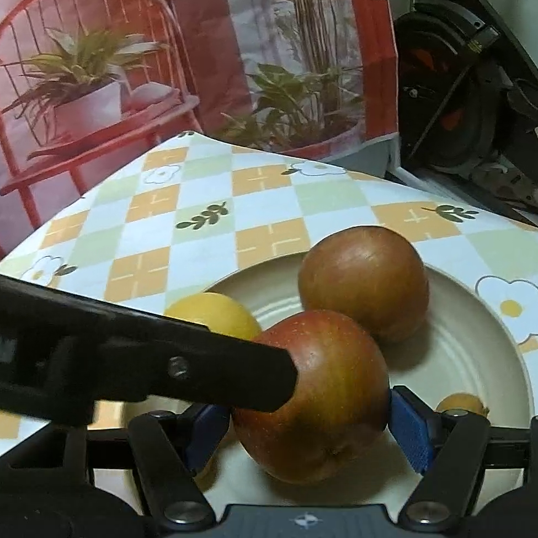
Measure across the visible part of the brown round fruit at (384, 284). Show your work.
Physical size ~ 6.3 cm
Edges: (308, 252), (428, 303)
Size in the image = sqrt((428 - 308)**2 + (303 - 252)**2) = 130 px
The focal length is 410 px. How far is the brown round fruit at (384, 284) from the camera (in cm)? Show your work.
Distance from the camera = focal length * physical size / size in the image = 410 * 6.3 / 130 = 19.9 cm
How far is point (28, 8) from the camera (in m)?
0.47
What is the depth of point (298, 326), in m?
0.13
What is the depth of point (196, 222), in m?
0.34
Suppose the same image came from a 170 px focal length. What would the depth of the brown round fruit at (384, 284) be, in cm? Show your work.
Distance from the camera = focal length * physical size / size in the image = 170 * 6.3 / 130 = 8.2 cm
